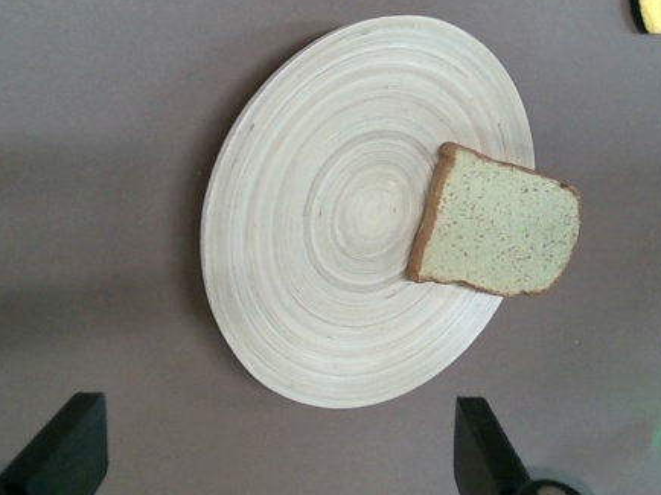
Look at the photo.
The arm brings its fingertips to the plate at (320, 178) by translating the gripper one centimetre right, four centimetres up and twenty-six centimetres forward.
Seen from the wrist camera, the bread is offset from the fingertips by sixteen centimetres right.
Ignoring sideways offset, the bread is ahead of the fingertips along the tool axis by thirty-three centimetres.
